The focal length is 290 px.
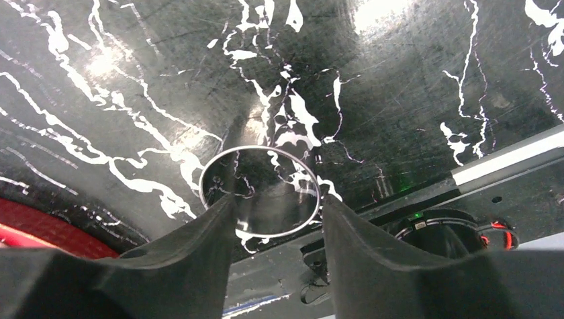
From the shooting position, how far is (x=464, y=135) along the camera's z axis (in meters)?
0.173

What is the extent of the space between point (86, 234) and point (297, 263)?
18.9 cm

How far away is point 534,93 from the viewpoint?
0.155m

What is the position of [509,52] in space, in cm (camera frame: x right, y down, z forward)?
(11.4, -5.4, 14.4)

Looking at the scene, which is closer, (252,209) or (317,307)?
(252,209)

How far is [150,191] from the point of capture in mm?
221

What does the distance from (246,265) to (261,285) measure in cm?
3.4

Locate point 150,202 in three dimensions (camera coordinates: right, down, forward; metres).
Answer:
(-0.103, 0.034, 0.229)

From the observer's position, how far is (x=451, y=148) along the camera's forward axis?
0.179 m

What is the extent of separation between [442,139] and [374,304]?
0.467 ft

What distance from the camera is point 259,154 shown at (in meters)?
0.194

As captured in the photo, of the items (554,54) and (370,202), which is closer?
(554,54)

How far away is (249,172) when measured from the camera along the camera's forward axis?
0.666ft

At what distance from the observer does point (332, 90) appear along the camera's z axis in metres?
0.164

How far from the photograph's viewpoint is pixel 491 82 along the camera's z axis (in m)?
0.153

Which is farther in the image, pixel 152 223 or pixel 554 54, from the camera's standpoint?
pixel 152 223

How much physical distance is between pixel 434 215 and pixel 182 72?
18.5cm

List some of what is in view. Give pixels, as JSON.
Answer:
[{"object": "metal ring cutter", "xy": [260, 166]}]
